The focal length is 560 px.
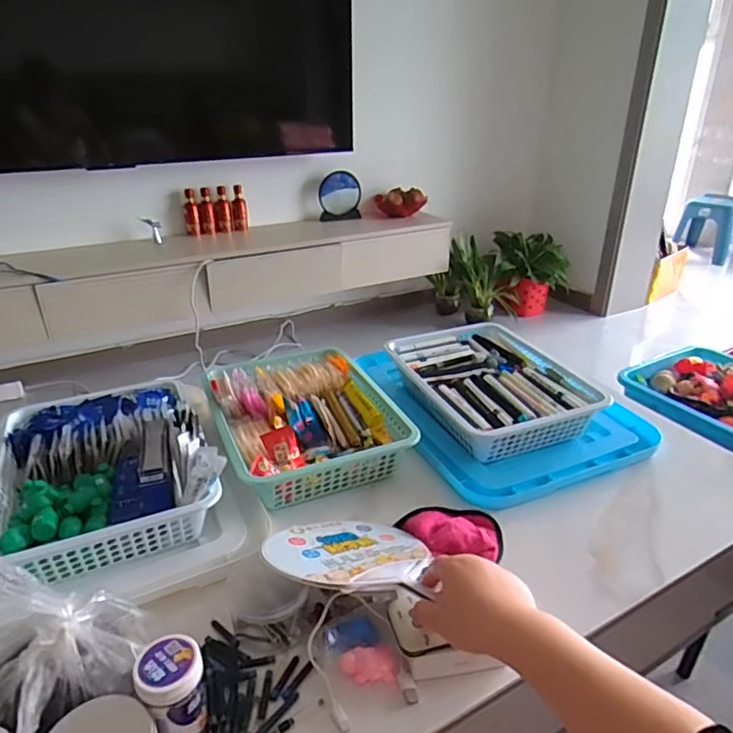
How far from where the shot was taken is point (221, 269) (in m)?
2.046

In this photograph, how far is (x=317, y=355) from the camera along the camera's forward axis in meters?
1.033

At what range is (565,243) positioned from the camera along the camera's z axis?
2.668 m

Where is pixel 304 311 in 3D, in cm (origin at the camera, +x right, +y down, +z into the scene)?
(-26.3, -23.5, 236.1)

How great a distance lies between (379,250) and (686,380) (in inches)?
47.65

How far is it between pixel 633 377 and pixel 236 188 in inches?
57.81

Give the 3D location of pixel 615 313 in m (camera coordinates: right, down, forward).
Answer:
(1.209, -0.259, 2.718)

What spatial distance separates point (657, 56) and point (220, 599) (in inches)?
96.63

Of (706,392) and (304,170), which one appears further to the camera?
(304,170)

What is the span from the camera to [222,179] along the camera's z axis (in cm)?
199.8

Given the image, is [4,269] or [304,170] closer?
[4,269]

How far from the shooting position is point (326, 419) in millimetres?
868

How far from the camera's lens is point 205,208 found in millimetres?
1991

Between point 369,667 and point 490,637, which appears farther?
point 369,667

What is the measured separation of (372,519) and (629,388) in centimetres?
93.1

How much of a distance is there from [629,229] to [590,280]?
0.274 metres

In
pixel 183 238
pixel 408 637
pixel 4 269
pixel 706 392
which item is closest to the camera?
pixel 408 637

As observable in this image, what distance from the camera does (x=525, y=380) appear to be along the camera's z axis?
94.1cm

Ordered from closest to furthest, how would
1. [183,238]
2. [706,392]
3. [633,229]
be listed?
[706,392] < [183,238] < [633,229]

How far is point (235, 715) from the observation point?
1.668 feet

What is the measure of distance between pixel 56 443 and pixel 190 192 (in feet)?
4.672

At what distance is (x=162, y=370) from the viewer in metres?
2.030

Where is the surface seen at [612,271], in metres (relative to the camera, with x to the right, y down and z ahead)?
(1.124, -0.435, 2.555)
